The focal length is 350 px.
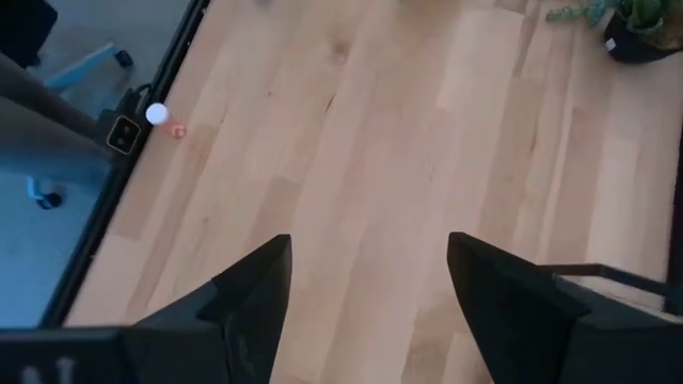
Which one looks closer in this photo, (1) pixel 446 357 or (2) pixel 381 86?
(1) pixel 446 357

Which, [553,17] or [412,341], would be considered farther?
[553,17]

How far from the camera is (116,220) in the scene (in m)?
0.467

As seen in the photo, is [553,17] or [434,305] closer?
[434,305]

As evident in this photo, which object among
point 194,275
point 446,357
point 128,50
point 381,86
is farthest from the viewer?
point 128,50

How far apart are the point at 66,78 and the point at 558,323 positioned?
1.638 metres

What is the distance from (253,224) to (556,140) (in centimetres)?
43.4

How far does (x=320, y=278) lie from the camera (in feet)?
1.455

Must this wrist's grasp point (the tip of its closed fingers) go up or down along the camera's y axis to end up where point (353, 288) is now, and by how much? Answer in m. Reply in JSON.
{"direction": "down", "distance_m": 0.108}

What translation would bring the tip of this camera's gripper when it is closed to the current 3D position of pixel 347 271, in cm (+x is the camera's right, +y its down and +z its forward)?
(0.0, 8.7, 33.6)

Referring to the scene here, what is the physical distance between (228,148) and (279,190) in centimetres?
9.5

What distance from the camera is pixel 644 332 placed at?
1.82 inches

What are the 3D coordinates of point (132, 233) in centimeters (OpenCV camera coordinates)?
(-27.9, 5.9, 46.2)

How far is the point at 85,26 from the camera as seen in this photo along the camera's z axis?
1471 millimetres

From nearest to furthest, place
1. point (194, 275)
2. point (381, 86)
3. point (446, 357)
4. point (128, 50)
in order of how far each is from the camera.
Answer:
point (446, 357)
point (194, 275)
point (381, 86)
point (128, 50)

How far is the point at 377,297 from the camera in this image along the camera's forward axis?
43.7 centimetres

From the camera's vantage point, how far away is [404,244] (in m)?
0.451

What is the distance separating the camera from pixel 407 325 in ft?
1.405

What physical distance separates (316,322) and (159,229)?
24.3 centimetres

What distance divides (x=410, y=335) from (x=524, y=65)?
415mm

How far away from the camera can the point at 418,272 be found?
44.3cm

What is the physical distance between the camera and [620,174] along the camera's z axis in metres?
0.465

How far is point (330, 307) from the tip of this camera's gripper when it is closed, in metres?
0.352

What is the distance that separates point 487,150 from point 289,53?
32.0 cm

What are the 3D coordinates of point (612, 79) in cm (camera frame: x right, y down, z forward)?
(39.7, -16.0, 49.6)

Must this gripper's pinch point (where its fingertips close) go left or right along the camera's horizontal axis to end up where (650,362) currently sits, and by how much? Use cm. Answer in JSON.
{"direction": "right", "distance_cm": 3.0}

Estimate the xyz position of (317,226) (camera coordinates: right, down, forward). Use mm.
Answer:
(-29, 49, 458)
